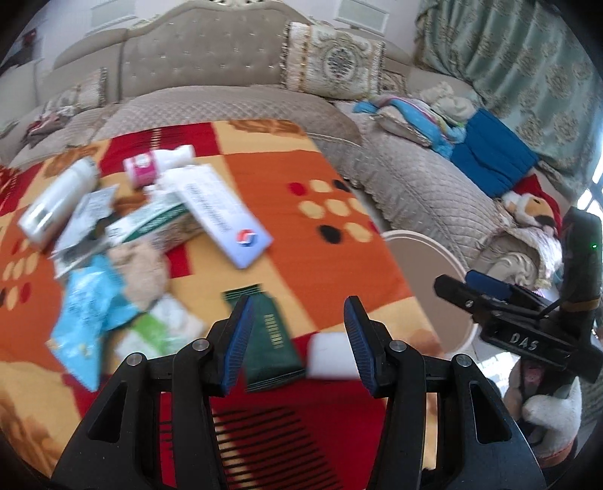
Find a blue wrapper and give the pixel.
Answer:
(89, 305)

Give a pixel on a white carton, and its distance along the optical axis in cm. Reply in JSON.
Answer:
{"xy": [222, 215], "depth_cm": 21.7}

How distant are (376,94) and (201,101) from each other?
1145mm

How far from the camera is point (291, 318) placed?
0.211 metres

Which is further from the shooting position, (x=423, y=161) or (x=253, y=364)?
(x=423, y=161)

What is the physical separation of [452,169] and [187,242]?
3.420ft

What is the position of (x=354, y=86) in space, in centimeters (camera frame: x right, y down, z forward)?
(36.9, -104.5, 122.6)

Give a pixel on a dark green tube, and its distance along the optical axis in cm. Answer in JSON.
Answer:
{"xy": [270, 339], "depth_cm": 17.6}

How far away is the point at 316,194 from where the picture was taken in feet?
1.112

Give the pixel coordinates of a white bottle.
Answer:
(57,200)

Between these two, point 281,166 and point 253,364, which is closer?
point 253,364

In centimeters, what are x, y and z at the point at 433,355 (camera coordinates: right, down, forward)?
(14.7, 11.9, 20.1)

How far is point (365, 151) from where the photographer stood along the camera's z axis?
44.33 inches

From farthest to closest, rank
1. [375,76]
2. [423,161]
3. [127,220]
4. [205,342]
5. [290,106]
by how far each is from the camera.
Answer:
1. [375,76]
2. [290,106]
3. [423,161]
4. [127,220]
5. [205,342]

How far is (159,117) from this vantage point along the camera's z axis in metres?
0.778

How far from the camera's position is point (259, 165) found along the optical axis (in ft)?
1.198

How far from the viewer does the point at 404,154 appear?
2.960ft

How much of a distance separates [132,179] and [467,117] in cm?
146.3

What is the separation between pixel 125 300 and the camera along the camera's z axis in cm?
16.4

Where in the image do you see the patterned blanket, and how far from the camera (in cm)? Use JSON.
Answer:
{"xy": [302, 181], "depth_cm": 35.5}

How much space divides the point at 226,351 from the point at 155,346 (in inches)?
4.66

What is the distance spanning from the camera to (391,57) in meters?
1.297
